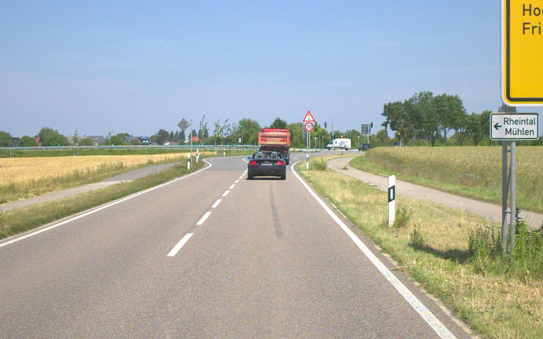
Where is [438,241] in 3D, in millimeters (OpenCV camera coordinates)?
(2652, 1137, 17413)

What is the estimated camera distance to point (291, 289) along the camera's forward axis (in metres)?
11.8

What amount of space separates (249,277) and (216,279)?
0.45 metres

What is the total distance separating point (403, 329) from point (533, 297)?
2522mm

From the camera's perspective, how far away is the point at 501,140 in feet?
43.7

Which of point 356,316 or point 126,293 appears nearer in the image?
point 356,316

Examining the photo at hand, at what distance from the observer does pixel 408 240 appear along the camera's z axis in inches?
677

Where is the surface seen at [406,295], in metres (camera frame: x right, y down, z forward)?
(1.40, 1.31, 11.41)

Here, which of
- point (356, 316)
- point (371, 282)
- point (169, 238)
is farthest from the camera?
point (169, 238)

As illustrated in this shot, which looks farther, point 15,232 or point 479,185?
point 479,185

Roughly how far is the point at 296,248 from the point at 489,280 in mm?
4737

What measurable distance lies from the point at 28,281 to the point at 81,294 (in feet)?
4.84

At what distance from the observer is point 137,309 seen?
10.3 metres

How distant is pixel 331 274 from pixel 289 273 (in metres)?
0.53

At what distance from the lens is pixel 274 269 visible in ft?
44.8

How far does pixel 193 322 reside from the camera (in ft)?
31.7

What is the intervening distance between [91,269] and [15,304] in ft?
9.81

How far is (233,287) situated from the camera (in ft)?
39.2

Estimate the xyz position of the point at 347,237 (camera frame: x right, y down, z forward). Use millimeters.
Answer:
(1289, 1152, 18605)

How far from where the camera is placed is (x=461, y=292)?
11206 mm

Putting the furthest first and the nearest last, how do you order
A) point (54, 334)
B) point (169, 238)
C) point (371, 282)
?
1. point (169, 238)
2. point (371, 282)
3. point (54, 334)

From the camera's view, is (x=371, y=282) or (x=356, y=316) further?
(x=371, y=282)

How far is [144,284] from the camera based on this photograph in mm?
12195
